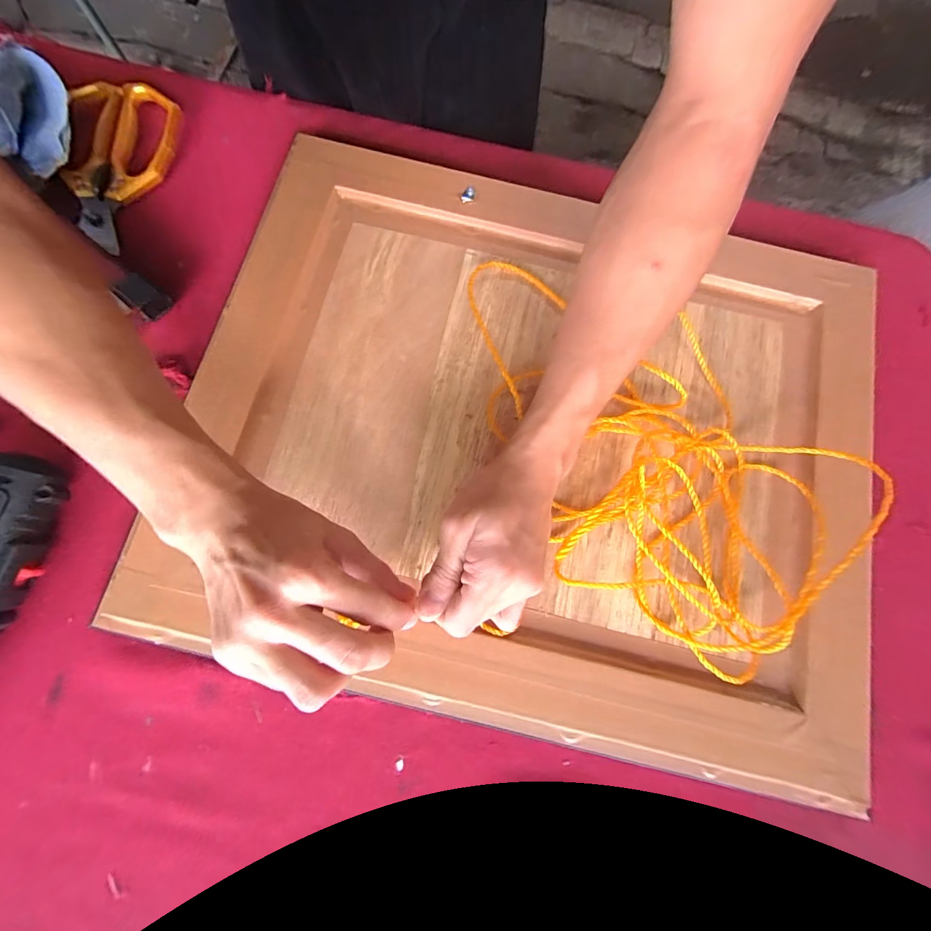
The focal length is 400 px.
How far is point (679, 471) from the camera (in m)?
0.250
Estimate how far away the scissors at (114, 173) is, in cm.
34.4
